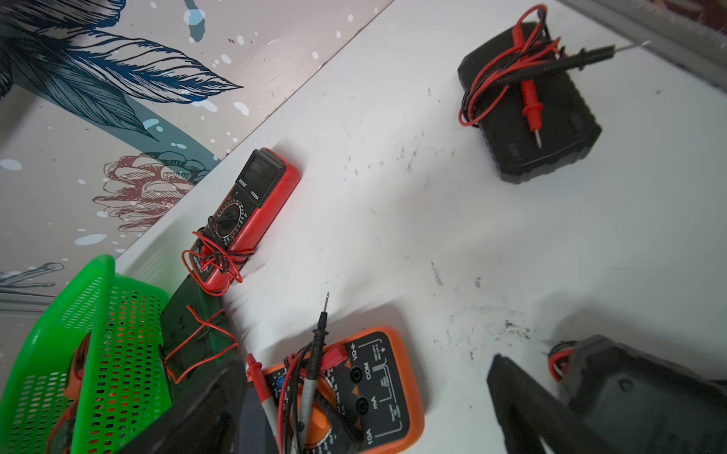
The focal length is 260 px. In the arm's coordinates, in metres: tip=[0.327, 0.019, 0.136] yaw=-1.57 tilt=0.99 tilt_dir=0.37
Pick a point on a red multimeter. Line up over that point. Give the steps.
Red multimeter: pixel (228, 238)
Where the gripper would land: (445, 359)
Gap right in the image ≈ -0.254 m
Gap up in the image ≈ 0.127 m
Image right, in the arm's axes = (cos(yaw), sin(yaw)) = (cos(-1.57), sin(-1.57)) = (0.001, -1.000)
Image up, in the arm's axes = (-sin(yaw), cos(yaw)) = (1.000, 0.001)
Move = gap right · image right + gap up · image up = -0.254 · (0.001, -1.000) + 0.127 · (1.000, 0.001) = (0.127, 0.254) m
New position = tip + move = (0.327, 0.019) + (0.127, 0.254) = (0.454, 0.273) m
Distance to move = √(0.127² + 0.254²) = 0.284 m
Already lined up (within 0.02 m)? 0.284 ≥ 0.02, so no
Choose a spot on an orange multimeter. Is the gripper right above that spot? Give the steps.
Orange multimeter: pixel (369, 386)
Where the gripper would land: (445, 359)
Gap right in the image ≈ -0.049 m
Gap up in the image ≈ -0.017 m
Image right, in the arm's axes = (cos(yaw), sin(yaw)) = (cos(-1.57), sin(-1.57)) = (0.001, -1.000)
Image up, in the arm's axes = (-sin(yaw), cos(yaw)) = (1.000, 0.001)
Move = gap right · image right + gap up · image up = -0.049 · (0.001, -1.000) + (-0.017) · (1.000, 0.001) = (-0.017, 0.049) m
New position = tip + move = (0.327, 0.019) + (-0.017, 0.049) = (0.310, 0.068) m
Distance to move = √((-0.017)² + 0.049²) = 0.052 m
Lined up (within 0.02 m)? 0.052 ≥ 0.02, so no
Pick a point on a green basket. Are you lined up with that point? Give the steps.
Green basket: pixel (107, 305)
Where the gripper would land: (445, 359)
Gap right in the image ≈ -0.383 m
Gap up in the image ≈ 0.050 m
Image right, in the arm's axes = (cos(yaw), sin(yaw)) = (cos(-1.57), sin(-1.57)) = (0.001, -1.000)
Image up, in the arm's axes = (-sin(yaw), cos(yaw)) = (1.000, 0.001)
Move = gap right · image right + gap up · image up = -0.383 · (0.001, -1.000) + 0.050 · (1.000, 0.001) = (0.050, 0.383) m
New position = tip + move = (0.327, 0.019) + (0.050, 0.383) = (0.377, 0.402) m
Distance to move = √(0.050² + 0.383²) = 0.386 m
Lined up (within 0.02 m)? 0.386 ≥ 0.02, so no
